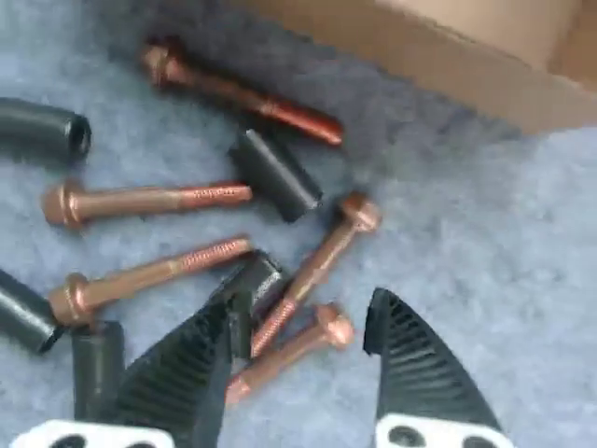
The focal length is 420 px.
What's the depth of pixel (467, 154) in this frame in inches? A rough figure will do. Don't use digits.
six inches
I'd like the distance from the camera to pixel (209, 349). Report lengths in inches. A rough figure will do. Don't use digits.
four inches
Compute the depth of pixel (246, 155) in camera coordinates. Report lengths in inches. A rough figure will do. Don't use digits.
six inches
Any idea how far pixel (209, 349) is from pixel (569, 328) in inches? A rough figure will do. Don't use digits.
six inches
